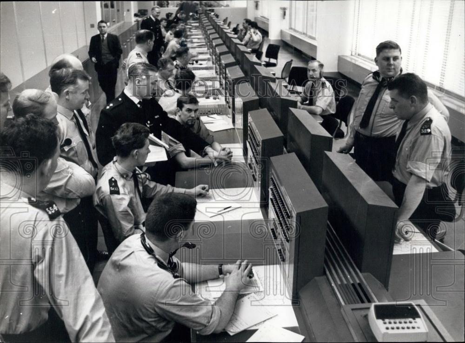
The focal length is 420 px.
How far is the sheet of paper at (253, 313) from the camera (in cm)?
161.7
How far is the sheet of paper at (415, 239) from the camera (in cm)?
186.9
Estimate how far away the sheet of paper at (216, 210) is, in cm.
252.9
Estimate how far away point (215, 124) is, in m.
4.367
